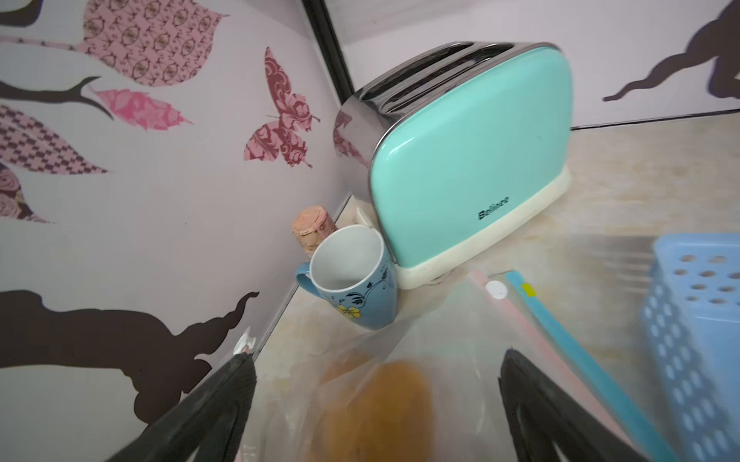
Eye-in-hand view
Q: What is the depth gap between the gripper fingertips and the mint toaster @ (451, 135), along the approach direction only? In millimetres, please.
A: 179 mm
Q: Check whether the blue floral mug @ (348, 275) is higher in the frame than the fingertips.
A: yes
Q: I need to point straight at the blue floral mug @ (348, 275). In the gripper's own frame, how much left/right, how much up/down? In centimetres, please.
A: 2.8 cm to the left / 9.4 cm down
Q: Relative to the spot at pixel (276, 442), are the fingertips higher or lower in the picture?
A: higher
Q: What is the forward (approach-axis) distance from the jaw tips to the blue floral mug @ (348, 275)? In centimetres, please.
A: 17.3 cm
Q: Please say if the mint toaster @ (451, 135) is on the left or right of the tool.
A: right
